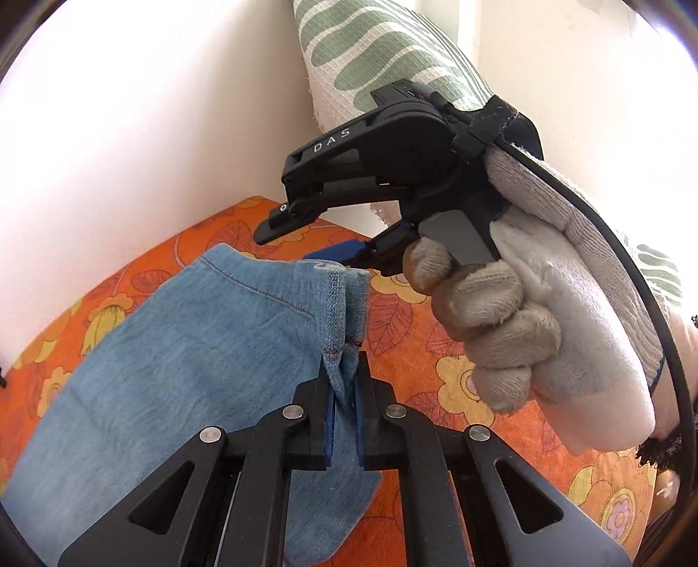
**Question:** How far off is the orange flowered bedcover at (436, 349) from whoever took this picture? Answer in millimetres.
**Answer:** 213 millimetres

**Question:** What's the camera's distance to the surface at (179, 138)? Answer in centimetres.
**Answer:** 25.4 centimetres

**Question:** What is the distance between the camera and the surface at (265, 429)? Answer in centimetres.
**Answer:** 6.7 centimetres

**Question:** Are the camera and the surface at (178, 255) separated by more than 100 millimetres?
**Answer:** Yep

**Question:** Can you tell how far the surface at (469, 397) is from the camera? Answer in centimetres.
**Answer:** 18.0 centimetres

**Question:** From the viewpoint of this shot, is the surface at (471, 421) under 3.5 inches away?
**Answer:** Nope

